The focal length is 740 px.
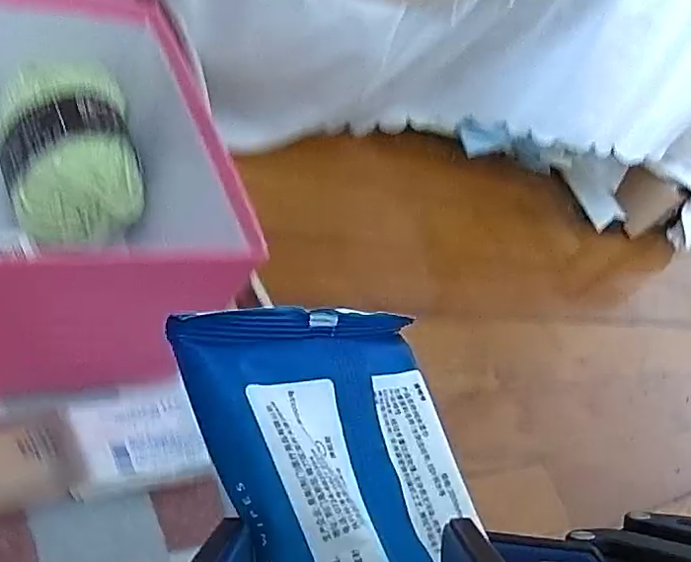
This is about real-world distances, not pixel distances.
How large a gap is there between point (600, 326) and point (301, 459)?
23.13 inches

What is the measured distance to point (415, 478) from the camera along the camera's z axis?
0.210 metres

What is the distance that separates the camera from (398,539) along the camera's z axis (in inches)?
7.67

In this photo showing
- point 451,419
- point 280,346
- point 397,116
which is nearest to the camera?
point 280,346

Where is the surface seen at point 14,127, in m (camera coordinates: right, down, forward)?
(-0.179, -0.088, 0.371)

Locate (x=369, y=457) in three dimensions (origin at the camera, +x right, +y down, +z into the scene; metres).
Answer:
(0.007, 0.049, 0.204)

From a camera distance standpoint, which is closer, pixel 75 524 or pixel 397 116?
pixel 75 524

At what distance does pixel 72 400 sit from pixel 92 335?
47 millimetres

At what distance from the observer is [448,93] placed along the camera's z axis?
26.63 inches

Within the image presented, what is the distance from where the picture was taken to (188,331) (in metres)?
0.194

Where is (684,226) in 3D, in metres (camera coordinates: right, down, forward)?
(0.459, -0.084, 0.936)

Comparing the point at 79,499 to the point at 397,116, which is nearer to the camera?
the point at 79,499

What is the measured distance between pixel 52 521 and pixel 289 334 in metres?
0.164

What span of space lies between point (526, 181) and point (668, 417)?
31.1 centimetres

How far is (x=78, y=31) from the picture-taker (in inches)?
15.50

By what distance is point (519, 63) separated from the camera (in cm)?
66.8

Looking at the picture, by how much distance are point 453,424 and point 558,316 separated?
9.12 inches

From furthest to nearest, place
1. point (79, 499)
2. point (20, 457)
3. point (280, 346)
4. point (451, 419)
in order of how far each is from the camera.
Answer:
point (451, 419)
point (79, 499)
point (20, 457)
point (280, 346)

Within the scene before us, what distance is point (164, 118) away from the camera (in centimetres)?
39.7

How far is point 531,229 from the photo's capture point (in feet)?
2.473

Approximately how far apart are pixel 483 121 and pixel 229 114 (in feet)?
0.960

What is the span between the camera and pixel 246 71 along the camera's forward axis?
1.639 ft

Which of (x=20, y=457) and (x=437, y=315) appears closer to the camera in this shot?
(x=20, y=457)
